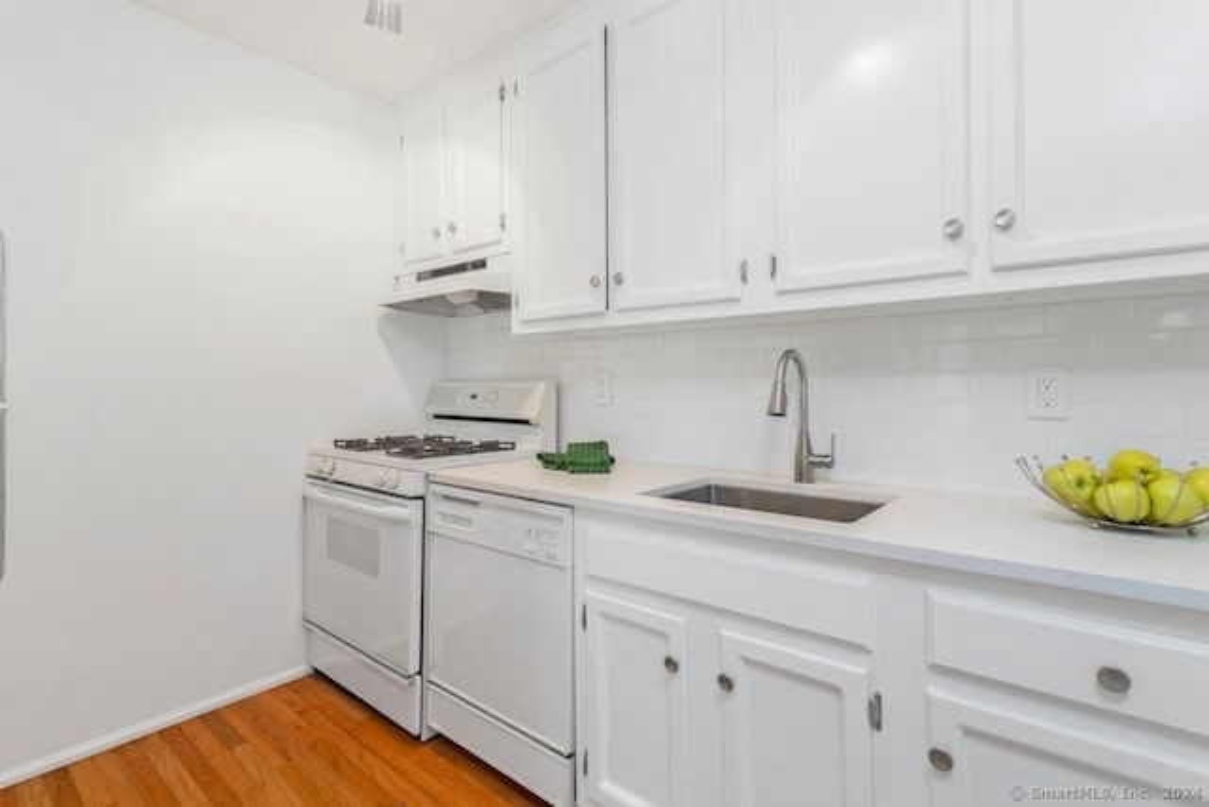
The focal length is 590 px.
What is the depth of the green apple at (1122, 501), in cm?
104.6
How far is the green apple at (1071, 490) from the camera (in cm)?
112.0
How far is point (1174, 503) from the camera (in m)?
1.016
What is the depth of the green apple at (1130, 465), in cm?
109.6
